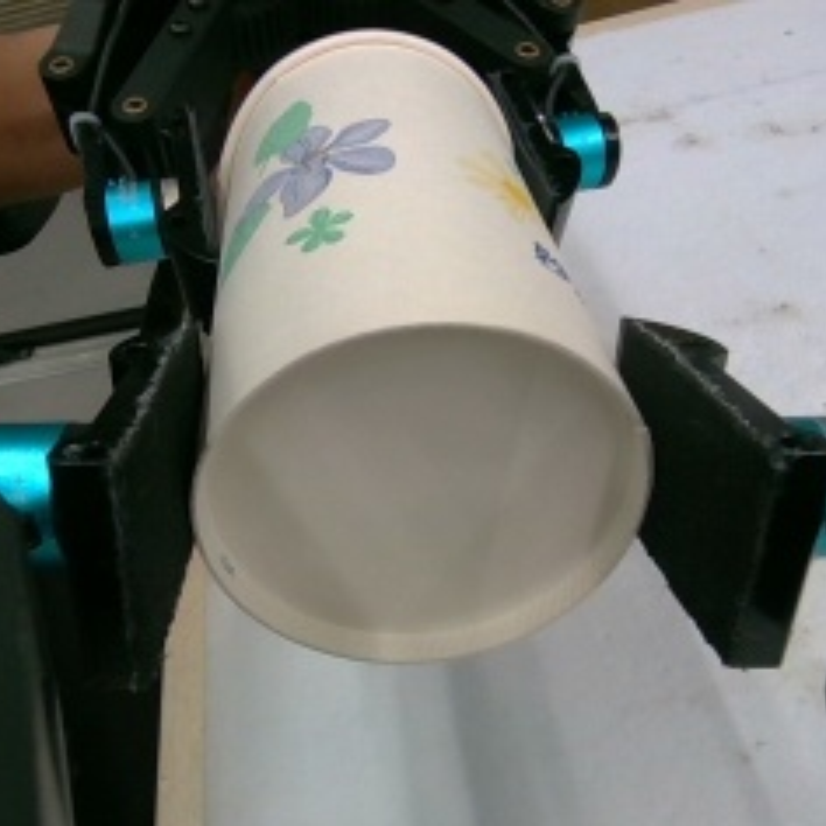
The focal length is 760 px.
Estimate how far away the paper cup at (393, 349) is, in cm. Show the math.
Actual size ~ 4.4 cm
Endpoints: (208, 435), (564, 272)
Size in pixels = sqrt((564 - 208)**2 + (435 - 272)**2) = 392 px
Distance from the camera = focal length * actual size / size in pixels = 760 * 4.4 / 392 = 8.5 cm
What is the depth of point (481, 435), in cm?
7.9
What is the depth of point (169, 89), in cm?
15.0
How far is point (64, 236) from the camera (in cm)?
185.5
